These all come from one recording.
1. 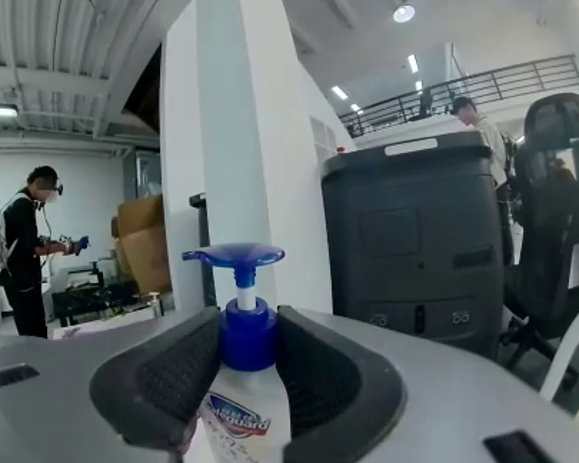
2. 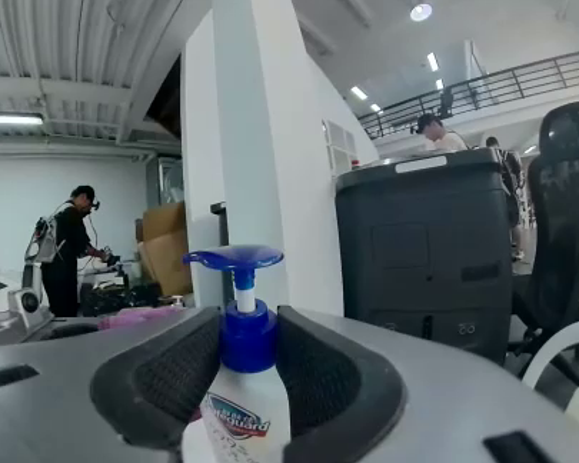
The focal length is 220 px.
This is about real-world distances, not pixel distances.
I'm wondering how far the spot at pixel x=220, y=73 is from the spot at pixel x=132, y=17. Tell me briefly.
Roughly 1.551 meters.

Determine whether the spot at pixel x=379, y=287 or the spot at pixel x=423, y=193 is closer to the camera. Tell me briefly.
I'd say the spot at pixel x=423, y=193.

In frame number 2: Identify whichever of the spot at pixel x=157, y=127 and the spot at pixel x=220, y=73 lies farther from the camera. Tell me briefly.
The spot at pixel x=157, y=127, I'd say.

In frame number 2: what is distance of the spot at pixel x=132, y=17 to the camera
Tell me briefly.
The spot at pixel x=132, y=17 sits about 0.894 meters away.

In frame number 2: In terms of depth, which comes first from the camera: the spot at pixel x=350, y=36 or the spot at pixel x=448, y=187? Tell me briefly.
The spot at pixel x=448, y=187, by the look of it.

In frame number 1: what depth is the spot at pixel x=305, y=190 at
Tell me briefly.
It's about 0.525 meters away.

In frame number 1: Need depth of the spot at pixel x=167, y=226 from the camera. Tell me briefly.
Roughly 1.174 meters.

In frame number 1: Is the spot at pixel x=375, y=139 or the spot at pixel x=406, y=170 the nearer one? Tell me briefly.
The spot at pixel x=406, y=170, by the look of it.

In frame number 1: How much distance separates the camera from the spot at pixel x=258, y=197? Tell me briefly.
I'd say 0.419 meters.

